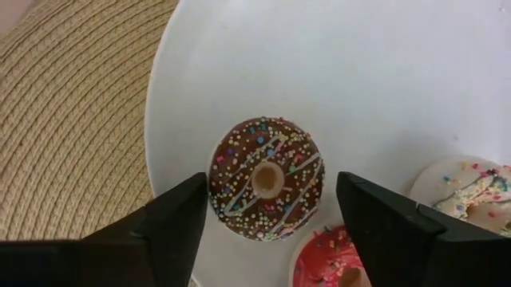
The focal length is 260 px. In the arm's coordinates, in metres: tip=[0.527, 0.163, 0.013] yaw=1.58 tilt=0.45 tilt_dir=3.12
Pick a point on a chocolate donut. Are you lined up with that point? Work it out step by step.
Chocolate donut: at (267, 177)
Where the gripper would land: (279, 187)
Offset right in the picture: about -0.006 m
Offset up in the picture: about 0.005 m
Picture right, in the arm's axes = (cos(yaw), sin(yaw)) = (cos(1.58), sin(1.58)) = (-0.009, 1.000)
Picture up, in the arm's axes = (-sin(yaw), cos(yaw)) = (-1.000, -0.009)
Move = offset right * picture right + offset up * picture up = -0.006 * (-0.009, 1.000) + 0.005 * (-1.000, -0.009) = (-0.005, -0.006) m
New position = tip + move = (0.527, 0.163) + (-0.005, -0.006) = (0.522, 0.157) m
Length of the move = sqrt((-0.005)^2 + (-0.006)^2) = 0.008 m
Lined up (within 0.02 m)? 0.008 < 0.02, so yes
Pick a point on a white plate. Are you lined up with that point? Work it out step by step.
White plate: at (335, 64)
Where the gripper would land: (279, 187)
Offset right in the picture: about 0.029 m
Offset up in the picture: about 0.058 m
Picture right, in the arm's axes = (cos(yaw), sin(yaw)) = (cos(1.58), sin(1.58)) = (-0.009, 1.000)
Picture up, in the arm's axes = (-sin(yaw), cos(yaw)) = (-1.000, -0.009)
Move = offset right * picture right + offset up * picture up = 0.029 * (-0.009, 1.000) + 0.058 * (-1.000, -0.009) = (-0.058, 0.028) m
New position = tip + move = (0.527, 0.163) + (-0.058, 0.028) = (0.469, 0.191) m
Length of the move = sqrt((-0.058)^2 + 0.028^2) = 0.064 m
Lined up (within 0.02 m)? 0.064 >= 0.02, so no
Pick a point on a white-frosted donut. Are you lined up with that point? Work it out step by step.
White-frosted donut: at (471, 191)
Where the gripper would land: (279, 187)
Offset right in the picture: about 0.077 m
Offset up in the picture: about -0.001 m
Picture right, in the arm's axes = (cos(yaw), sin(yaw)) = (cos(1.58), sin(1.58)) = (-0.009, 1.000)
Picture up, in the arm's axes = (-sin(yaw), cos(yaw)) = (-1.000, -0.009)
Move = offset right * picture right + offset up * picture up = 0.077 * (-0.009, 1.000) + (-0.001) * (-1.000, -0.009) = (0.000, 0.077) m
New position = tip + move = (0.527, 0.163) + (0.000, 0.077) = (0.527, 0.240) m
Length of the move = sqrt(0.000^2 + 0.077^2) = 0.077 m
Lined up (within 0.02 m)? 0.077 >= 0.02, so no
